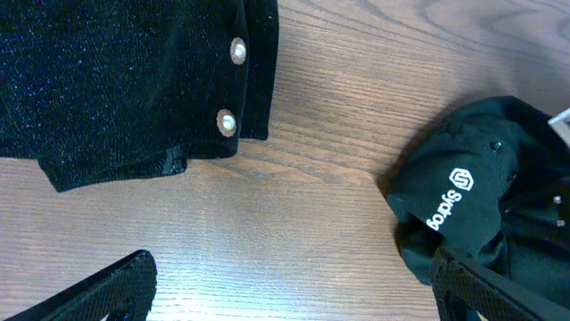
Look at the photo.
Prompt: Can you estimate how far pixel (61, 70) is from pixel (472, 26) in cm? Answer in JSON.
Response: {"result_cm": 49.9}

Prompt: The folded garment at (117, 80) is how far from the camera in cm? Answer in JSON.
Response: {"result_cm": 25.1}

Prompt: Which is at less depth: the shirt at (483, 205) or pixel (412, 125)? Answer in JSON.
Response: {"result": "shirt at (483, 205)"}

